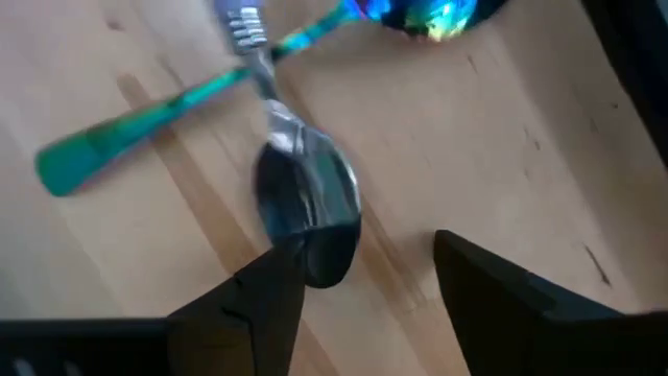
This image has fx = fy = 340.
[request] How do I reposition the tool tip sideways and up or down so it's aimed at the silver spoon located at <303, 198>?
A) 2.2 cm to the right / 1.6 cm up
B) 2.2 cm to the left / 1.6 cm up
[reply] B) 2.2 cm to the left / 1.6 cm up
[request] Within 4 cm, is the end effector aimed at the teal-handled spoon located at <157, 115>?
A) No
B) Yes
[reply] A) No
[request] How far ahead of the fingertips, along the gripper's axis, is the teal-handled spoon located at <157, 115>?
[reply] 1.4 cm
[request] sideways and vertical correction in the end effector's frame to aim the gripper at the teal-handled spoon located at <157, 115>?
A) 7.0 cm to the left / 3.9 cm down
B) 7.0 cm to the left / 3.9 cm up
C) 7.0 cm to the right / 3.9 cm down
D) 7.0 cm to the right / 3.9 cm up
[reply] B) 7.0 cm to the left / 3.9 cm up
